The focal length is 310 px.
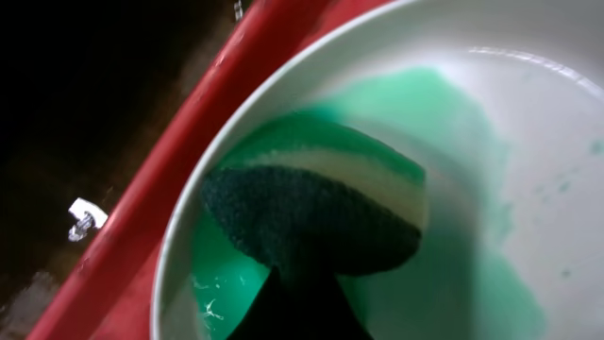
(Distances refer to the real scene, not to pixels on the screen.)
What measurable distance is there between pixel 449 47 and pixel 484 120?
0.081 feet

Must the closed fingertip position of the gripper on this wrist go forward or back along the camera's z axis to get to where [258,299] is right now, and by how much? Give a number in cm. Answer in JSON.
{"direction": "back", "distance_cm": 2.5}

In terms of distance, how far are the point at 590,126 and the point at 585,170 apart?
0.048ft

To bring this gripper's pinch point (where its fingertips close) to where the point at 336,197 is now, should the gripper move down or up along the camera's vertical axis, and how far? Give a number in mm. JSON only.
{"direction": "up", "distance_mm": 26}

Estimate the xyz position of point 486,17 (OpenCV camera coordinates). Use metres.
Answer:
(0.052, -0.043, 0.086)

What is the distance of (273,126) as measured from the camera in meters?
0.086

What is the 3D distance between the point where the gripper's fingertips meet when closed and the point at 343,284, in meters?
0.015

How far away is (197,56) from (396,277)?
94 millimetres

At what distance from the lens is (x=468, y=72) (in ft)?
0.296

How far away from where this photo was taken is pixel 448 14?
0.270 ft

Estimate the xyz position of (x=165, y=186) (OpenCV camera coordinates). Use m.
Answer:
(-0.041, 0.005, 0.090)

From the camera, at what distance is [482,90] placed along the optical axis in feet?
0.300

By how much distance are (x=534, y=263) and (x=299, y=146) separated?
0.094 meters

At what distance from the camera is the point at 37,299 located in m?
0.101

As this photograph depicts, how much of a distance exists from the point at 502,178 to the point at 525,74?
1.29 inches

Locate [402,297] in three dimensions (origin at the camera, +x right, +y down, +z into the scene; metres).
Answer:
(0.034, 0.043, 0.103)

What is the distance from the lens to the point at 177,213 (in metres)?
0.083

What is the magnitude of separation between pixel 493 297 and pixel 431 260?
30 millimetres

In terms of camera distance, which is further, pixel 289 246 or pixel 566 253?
pixel 566 253

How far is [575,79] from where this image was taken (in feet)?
0.307

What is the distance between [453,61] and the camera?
0.089 m

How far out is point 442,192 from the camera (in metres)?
0.097

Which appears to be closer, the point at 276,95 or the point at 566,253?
the point at 276,95

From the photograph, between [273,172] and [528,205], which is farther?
[528,205]

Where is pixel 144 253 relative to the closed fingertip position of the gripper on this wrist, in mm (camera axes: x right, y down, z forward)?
(-50, -7, 4)
